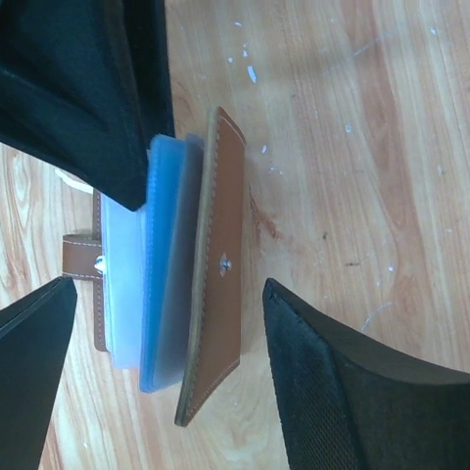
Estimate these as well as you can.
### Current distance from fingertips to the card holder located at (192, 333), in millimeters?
19 mm

